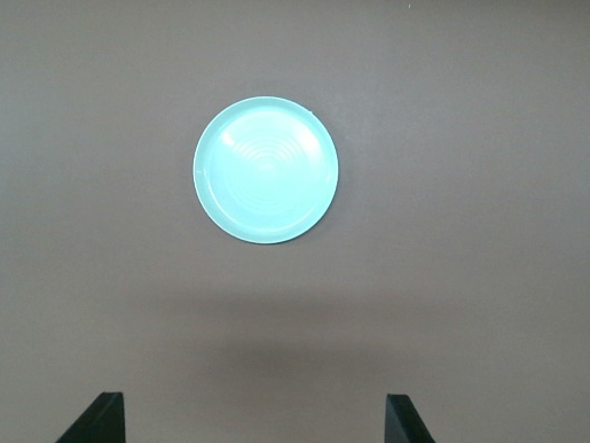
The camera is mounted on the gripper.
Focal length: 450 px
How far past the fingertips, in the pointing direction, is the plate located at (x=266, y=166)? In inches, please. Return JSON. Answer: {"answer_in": 16.6}
